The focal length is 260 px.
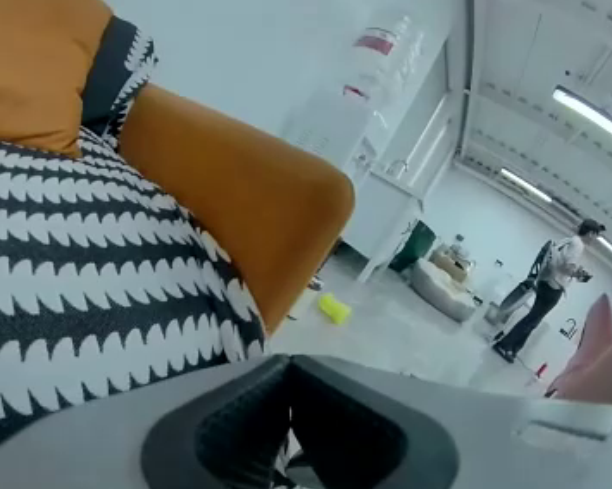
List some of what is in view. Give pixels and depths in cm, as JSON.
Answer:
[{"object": "orange cushion", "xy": [238, 190], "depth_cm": 32.4}]

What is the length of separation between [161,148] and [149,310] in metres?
0.330

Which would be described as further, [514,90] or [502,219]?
[502,219]

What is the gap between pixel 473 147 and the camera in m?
4.475

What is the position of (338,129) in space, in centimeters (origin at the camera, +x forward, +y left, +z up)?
(97.1, -13.5, 45.7)

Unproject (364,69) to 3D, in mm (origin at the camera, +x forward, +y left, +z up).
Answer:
(923, -251, 717)

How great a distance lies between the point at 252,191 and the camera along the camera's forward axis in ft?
1.037

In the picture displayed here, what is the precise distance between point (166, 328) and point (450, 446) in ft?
0.754

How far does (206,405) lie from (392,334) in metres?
1.630

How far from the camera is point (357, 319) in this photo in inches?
56.77

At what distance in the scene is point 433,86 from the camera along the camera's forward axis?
2.731 meters

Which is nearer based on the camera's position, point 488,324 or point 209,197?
point 209,197

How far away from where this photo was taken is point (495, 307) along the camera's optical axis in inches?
148.68

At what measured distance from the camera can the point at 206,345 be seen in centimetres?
24.3

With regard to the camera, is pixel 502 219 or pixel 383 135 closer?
pixel 383 135

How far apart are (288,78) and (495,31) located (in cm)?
302.2

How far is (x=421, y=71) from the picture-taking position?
101.7 cm

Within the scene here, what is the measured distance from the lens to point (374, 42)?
0.893 m
